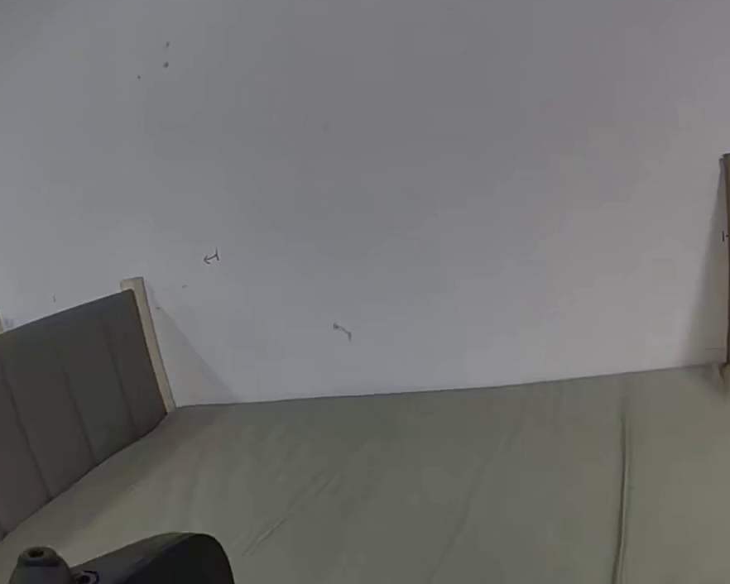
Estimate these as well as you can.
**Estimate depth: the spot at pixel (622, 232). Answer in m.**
0.910 m, roughly.

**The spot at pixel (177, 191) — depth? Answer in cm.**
That's 121.2 cm.

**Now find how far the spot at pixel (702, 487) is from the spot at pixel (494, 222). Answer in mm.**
Somewhere around 684 mm.

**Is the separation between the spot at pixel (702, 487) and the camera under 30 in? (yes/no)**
yes

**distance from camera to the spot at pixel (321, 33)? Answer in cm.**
It's about 102.3 cm away.

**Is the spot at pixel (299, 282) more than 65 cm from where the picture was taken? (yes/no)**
yes

